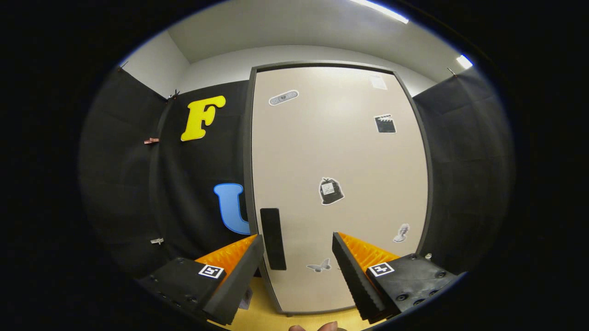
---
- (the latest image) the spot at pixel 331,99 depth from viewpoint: 25.6 cm
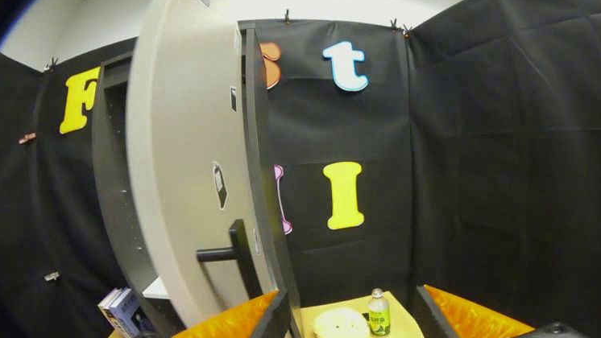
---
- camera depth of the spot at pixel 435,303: 10.4 cm
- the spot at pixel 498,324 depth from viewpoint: 6.7 cm
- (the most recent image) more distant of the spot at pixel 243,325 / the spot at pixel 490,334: The spot at pixel 243,325
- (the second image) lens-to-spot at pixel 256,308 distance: 12.3 cm
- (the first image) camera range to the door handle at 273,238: 22.6 cm
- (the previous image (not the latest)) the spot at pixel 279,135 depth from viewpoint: 25.0 cm
